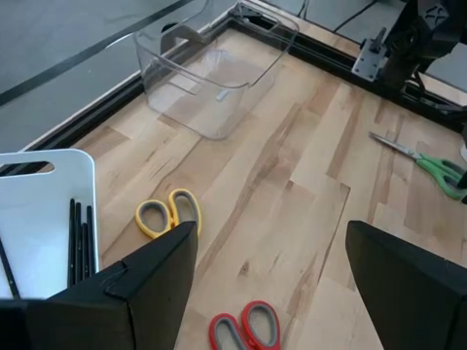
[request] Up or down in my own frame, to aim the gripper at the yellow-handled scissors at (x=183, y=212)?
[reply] Down.
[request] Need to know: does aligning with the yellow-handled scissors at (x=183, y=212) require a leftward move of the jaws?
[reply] Yes.
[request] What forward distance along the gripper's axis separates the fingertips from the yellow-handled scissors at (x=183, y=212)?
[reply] 0.254 metres.
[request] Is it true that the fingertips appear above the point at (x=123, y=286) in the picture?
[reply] Yes.
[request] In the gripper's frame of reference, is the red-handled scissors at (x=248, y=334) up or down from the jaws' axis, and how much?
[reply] Down 0.197 metres.
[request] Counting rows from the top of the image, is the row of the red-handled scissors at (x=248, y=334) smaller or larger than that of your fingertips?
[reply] Larger.
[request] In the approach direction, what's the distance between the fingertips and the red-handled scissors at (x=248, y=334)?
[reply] 0.143 metres.
